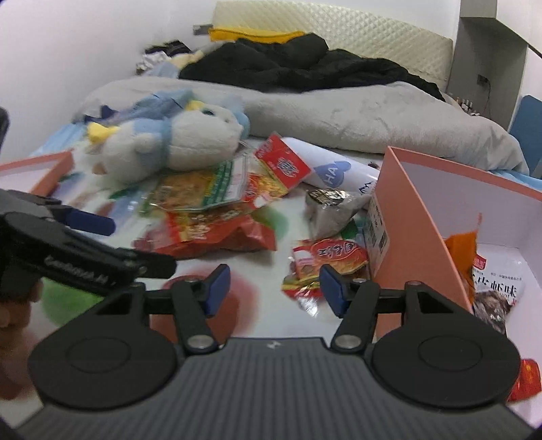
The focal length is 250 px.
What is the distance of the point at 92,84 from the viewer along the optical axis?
41.36 inches

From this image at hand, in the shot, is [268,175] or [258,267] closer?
[258,267]

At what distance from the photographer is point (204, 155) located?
1.129ft

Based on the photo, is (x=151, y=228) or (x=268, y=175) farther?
(x=268, y=175)

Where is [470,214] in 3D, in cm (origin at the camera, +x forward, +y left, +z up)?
(27.2, -27.1, -0.6)

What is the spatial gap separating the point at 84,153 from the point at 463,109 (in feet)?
7.534

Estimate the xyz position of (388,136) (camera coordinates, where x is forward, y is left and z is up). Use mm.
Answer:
(456, -230, 148)

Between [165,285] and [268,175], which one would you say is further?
[268,175]

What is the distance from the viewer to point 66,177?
1.189 feet

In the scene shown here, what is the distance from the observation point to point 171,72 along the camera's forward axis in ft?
3.329

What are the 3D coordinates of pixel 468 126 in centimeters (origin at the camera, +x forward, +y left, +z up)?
(47.0, -49.1, 21.2)

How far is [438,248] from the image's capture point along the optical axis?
5.01 inches

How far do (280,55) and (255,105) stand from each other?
0.321 m

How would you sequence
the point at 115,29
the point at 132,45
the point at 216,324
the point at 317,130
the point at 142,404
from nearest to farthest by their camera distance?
the point at 142,404, the point at 216,324, the point at 317,130, the point at 115,29, the point at 132,45

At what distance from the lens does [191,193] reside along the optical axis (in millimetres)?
324

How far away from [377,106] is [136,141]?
52.4 cm

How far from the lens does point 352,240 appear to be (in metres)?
0.299

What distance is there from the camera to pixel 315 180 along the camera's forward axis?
14.18 inches

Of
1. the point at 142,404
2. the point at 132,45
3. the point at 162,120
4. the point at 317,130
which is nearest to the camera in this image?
the point at 142,404

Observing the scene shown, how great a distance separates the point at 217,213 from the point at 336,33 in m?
1.744

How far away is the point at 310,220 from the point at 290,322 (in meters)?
0.135

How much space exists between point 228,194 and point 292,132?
0.245 m

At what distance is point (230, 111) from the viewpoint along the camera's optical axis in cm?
39.9
